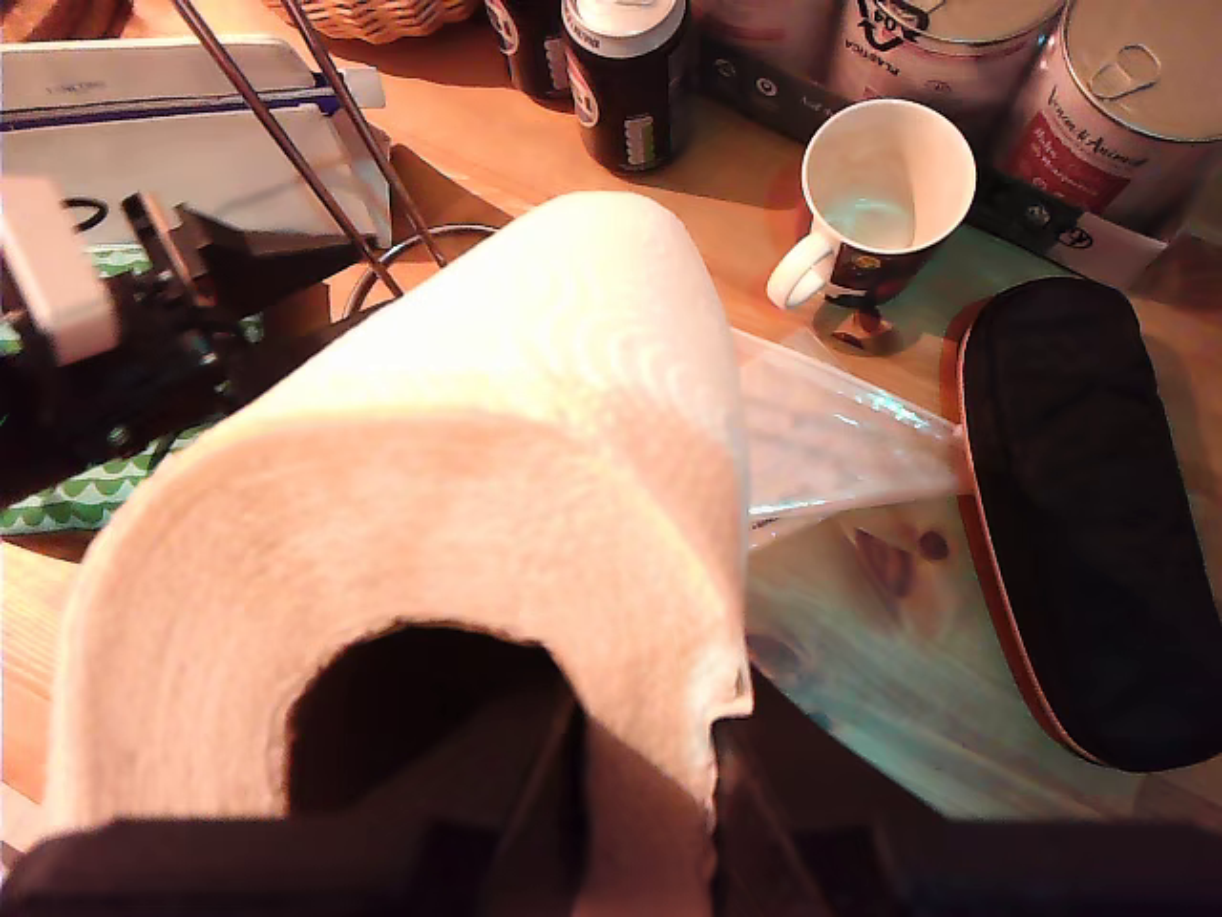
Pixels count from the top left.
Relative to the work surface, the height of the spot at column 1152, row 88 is 12 cm.
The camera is 46 cm above the work surface.
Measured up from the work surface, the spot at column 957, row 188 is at 7 cm.
